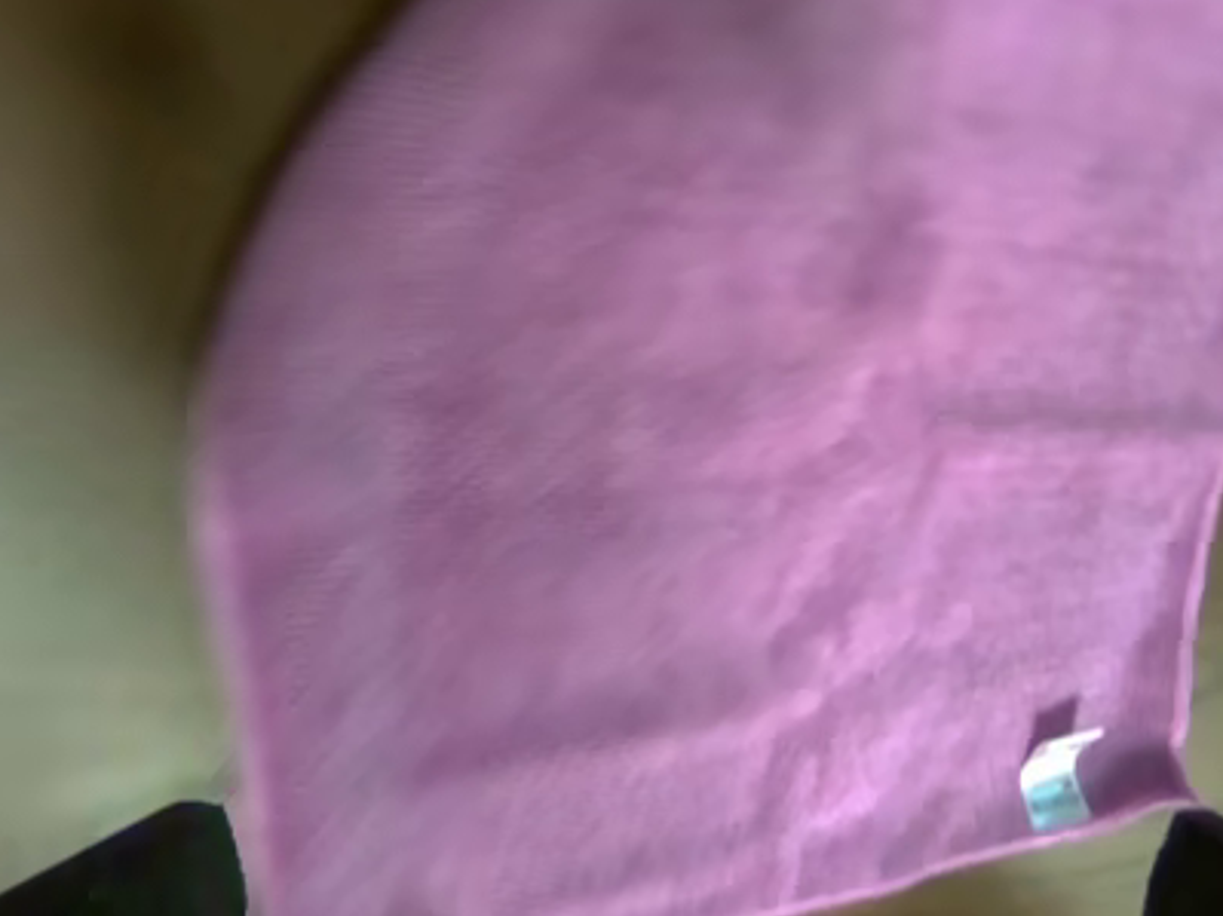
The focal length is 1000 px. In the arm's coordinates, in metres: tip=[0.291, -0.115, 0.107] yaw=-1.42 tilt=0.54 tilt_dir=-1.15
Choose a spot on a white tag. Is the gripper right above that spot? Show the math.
White tag: at (1049, 782)
Where the gripper would land: (371, 513)
Offset right in the image ≈ 0.206 m
Offset up in the image ≈ -0.123 m
Image right, in the arm's axes = (cos(yaw), sin(yaw)) = (cos(-1.42), sin(-1.42)) = (0.150, -0.989)
Image up, in the arm's axes = (-sin(yaw), cos(yaw)) = (0.989, 0.150)
Move = offset right × image right + offset up × image up = 0.206 × (0.150, -0.989) + (-0.123) × (0.989, 0.150) = (-0.091, -0.222) m
Target = tip + move = (0.291, -0.115) + (-0.091, -0.222) = (0.200, -0.337) m
Length of the move = √((-0.091)² + (-0.222)²) = 0.240 m
Lined up (within 0.02 m)? 0.240 ≥ 0.02, so no
